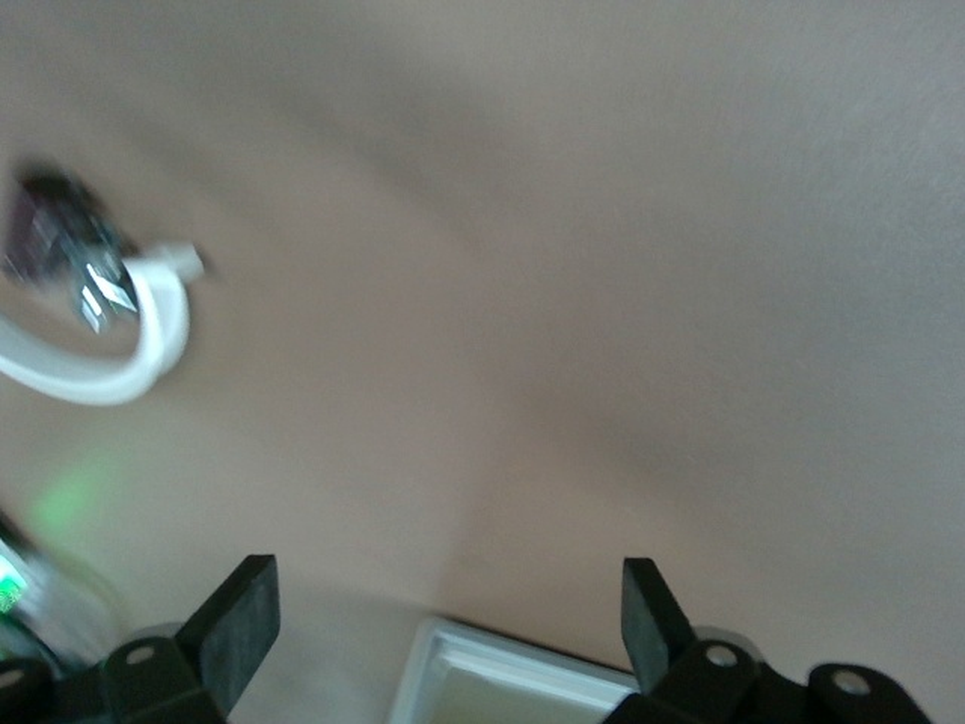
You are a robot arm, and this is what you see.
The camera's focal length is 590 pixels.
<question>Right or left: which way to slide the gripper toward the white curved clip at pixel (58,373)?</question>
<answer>Easy: left.</answer>
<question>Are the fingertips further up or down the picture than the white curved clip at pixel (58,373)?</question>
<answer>The fingertips are further down in the picture.</answer>
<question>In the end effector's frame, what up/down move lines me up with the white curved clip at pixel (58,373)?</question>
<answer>Move 4.2 centimeters up.</answer>
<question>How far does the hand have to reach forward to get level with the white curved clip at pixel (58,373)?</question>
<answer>19.8 centimeters from the fingertips.</answer>
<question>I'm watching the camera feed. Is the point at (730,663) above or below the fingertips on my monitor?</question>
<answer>In the shot, the point at (730,663) is below the fingertips.</answer>
